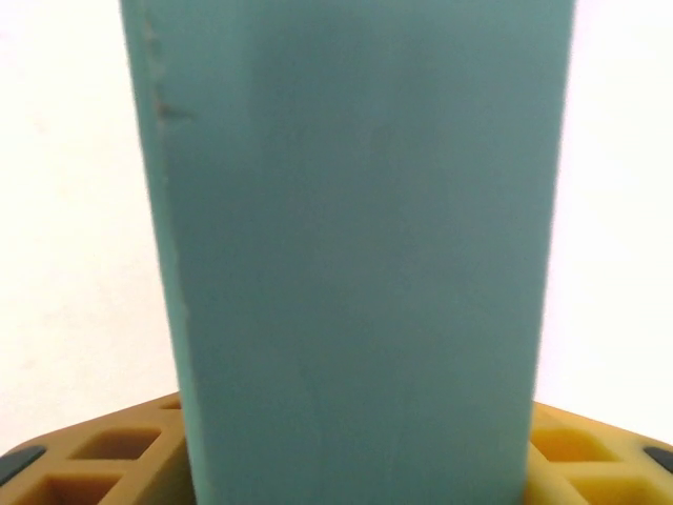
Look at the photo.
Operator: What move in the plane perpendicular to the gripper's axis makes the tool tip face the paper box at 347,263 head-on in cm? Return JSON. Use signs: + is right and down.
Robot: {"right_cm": 0.0, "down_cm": -5.2}
